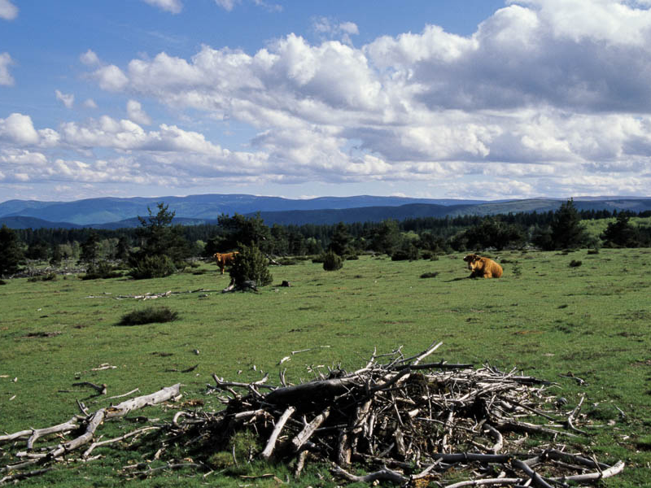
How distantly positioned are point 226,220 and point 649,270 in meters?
55.2

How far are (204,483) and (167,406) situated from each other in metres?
4.35

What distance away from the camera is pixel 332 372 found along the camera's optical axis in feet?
29.2

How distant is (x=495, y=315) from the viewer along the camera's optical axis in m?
21.1

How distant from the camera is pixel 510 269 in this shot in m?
41.3

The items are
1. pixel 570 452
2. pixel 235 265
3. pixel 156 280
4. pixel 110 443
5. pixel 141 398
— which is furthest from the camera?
pixel 156 280

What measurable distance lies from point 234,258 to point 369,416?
97.3 feet

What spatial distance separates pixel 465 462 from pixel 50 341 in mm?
19671

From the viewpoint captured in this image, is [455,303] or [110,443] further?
[455,303]

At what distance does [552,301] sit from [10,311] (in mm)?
33037

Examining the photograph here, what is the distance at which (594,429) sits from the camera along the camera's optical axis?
8.38m

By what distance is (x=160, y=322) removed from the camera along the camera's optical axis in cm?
2421

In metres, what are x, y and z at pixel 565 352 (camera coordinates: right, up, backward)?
(7.75, -3.51, -14.22)

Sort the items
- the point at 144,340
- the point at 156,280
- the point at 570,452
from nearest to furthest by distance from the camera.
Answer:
the point at 570,452 → the point at 144,340 → the point at 156,280

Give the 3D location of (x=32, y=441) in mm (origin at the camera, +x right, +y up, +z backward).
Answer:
(-5435, -3676, -8570)

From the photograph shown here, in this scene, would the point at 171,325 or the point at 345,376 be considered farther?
the point at 171,325

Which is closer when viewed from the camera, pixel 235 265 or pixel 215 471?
pixel 215 471

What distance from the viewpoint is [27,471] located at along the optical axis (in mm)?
7909

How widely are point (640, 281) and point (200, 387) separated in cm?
2906

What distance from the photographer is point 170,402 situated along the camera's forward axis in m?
11.4

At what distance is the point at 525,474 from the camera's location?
6.73m

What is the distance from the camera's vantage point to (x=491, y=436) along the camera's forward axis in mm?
8065

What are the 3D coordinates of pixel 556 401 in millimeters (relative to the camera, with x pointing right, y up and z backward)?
(5168, -3532, -9885)
